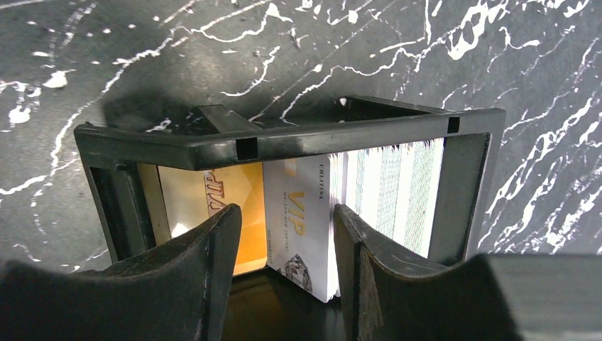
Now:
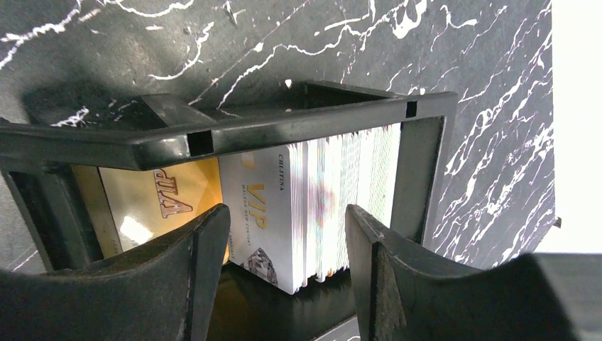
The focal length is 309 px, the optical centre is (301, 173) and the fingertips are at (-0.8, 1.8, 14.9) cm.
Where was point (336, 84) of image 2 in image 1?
[381, 100]
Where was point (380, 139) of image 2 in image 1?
[422, 154]
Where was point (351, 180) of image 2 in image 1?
[390, 194]
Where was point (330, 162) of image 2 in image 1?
[369, 174]
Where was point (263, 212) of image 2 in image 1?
[301, 220]
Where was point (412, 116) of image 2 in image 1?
[454, 132]
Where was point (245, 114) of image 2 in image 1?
[290, 125]
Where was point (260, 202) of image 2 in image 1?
[300, 210]
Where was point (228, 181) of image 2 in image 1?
[270, 187]
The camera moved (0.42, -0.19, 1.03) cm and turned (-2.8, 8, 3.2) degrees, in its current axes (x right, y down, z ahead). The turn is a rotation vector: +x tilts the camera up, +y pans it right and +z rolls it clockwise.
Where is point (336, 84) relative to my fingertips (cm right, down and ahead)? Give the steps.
Match in image 1: (381, 100)
Lens distortion: small
Without the rotation = (381, 100) rotated by (2.8, -8, -3.2) degrees = (333, 83)
Disparity in x = 333 − 336 = -3 px, too small to triangulate
Depth ≈ 17.9 cm
Right of the camera = (x − centre x) × depth / focal length = (336 − 301) × 17.9 / 309 = 2.0 cm
Down from the camera = (y − centre y) × depth / focal length = (84 − 173) × 17.9 / 309 = -5.2 cm
From the fingertips = (right, down, depth) − fingertips = (2.0, -5.2, 17.9) − (-0.8, 1.8, 14.9) = (2.8, -7.0, 3.0) cm
Between the fingers? no
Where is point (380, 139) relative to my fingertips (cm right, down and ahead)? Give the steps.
Match in image 1: (422, 154)
Lens distortion: small
Without the rotation = (422, 154) rotated by (2.8, -8, -3.2) degrees = (373, 135)
Disparity in x = 373 − 380 = -7 px, too small to triangulate
Depth ≈ 14.9 cm
Right of the camera = (x − centre x) × depth / focal length = (380 − 301) × 14.9 / 309 = 3.8 cm
Down from the camera = (y − centre y) × depth / focal length = (139 − 173) × 14.9 / 309 = -1.6 cm
From the fingertips = (right, down, depth) − fingertips = (3.8, -1.6, 14.9) − (-0.8, 1.8, 14.9) = (4.6, -3.4, 0.0) cm
Between the fingers? no
